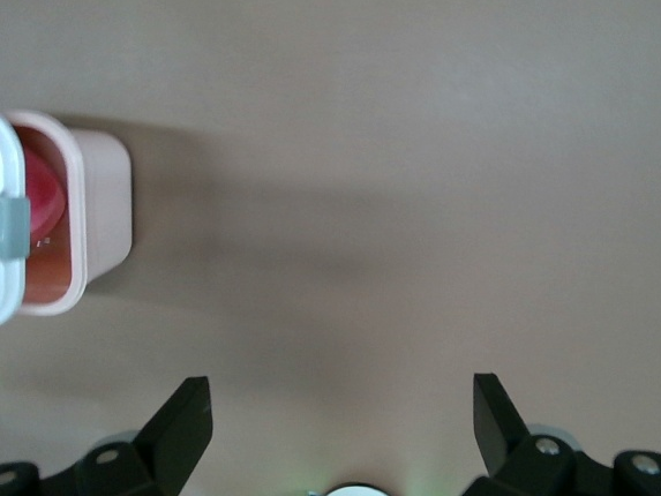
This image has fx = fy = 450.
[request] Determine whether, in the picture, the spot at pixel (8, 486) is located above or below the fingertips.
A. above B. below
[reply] B.
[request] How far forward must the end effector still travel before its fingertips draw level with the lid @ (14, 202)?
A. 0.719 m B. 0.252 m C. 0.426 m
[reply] B.
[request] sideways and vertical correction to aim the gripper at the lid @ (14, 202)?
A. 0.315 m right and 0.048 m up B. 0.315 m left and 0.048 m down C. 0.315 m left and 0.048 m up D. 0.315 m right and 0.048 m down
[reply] C.
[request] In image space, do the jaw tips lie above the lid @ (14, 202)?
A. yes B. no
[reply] B.
